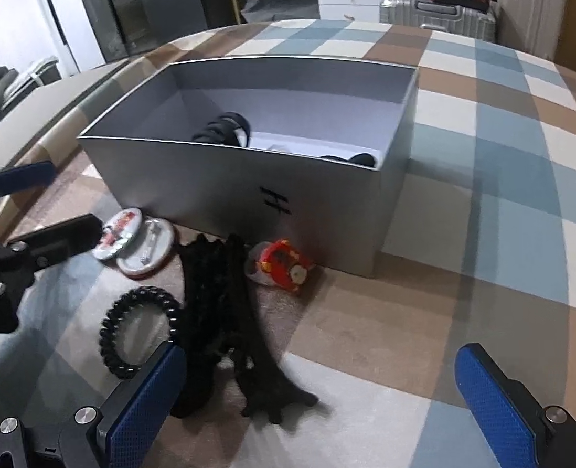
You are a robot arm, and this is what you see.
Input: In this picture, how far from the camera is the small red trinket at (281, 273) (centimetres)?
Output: 13.9 cm
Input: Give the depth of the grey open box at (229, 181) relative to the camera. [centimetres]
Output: 13.4 cm
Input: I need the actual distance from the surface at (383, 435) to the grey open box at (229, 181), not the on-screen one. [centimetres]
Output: 11.9 cm
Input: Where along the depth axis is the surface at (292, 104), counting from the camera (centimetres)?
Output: 20.2 cm
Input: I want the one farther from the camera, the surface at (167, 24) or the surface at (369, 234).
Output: The surface at (167, 24)
